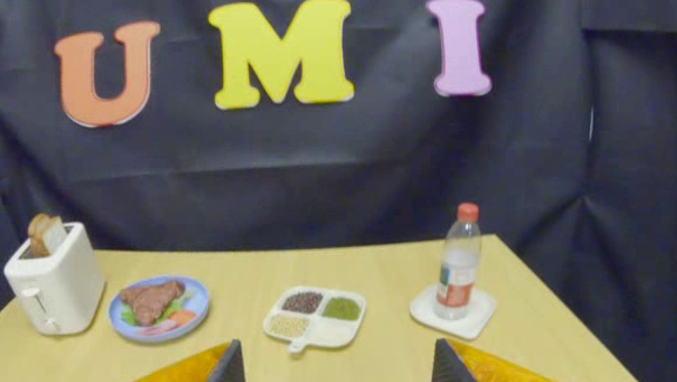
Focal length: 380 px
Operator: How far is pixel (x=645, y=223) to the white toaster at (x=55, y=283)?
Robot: Roughly 1281 millimetres
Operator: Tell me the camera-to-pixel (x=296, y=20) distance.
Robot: Roughly 874 millimetres
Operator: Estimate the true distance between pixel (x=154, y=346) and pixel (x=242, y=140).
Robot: Roughly 616 millimetres
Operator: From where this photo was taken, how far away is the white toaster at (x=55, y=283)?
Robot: Roughly 484 millimetres
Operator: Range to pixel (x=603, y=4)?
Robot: Roughly 728 millimetres
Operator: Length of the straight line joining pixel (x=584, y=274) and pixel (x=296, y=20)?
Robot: Roughly 1167 millimetres
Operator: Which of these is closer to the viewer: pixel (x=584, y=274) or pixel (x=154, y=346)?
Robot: Pixel (x=154, y=346)
